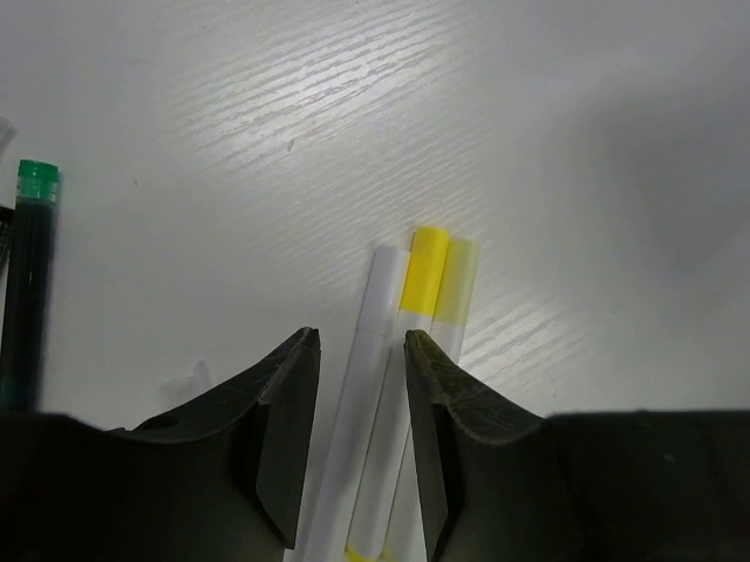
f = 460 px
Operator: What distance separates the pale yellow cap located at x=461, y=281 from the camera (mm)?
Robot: Around 165mm.
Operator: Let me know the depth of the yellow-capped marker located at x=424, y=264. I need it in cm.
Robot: Around 16.2cm.
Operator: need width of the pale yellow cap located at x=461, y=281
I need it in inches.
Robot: Around 0.5in.
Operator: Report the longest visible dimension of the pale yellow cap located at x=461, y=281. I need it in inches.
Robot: Around 1.2in.
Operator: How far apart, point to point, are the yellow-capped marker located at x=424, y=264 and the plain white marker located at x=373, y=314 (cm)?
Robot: Around 2.5cm.
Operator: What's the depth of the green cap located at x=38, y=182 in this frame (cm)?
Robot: Around 13.2cm.
